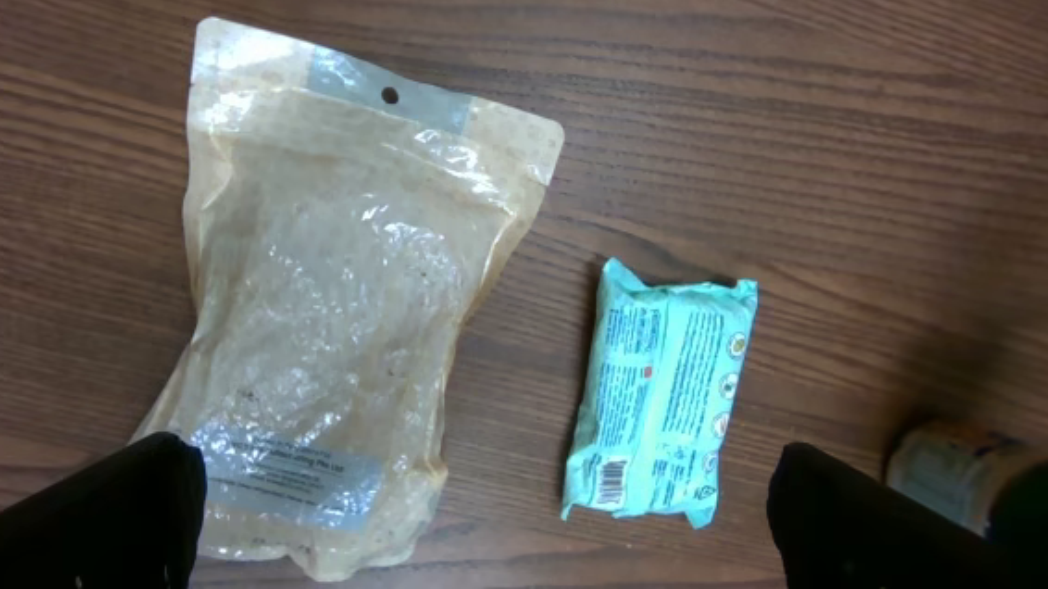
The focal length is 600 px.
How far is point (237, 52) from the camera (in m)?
0.240
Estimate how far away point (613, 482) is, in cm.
29.0
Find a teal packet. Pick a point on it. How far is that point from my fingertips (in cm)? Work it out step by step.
Where the fingertips would meet: at (473, 469), depth ~ 9.5 cm
Teal packet: at (673, 328), depth ~ 27.5 cm
Ahead = object depth - fingertip depth = 27.5 - 9.5 = 18.0 cm
Right of the fingertips ~ 9.0 cm
Down from the fingertips ~ -0.1 cm
Straight-line distance = sqrt(ahead**2 + right**2 + down**2) = sqrt(18.0**2 + 9.0**2 + (-0.1)**2) = 20.1 cm
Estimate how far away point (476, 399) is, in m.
0.295
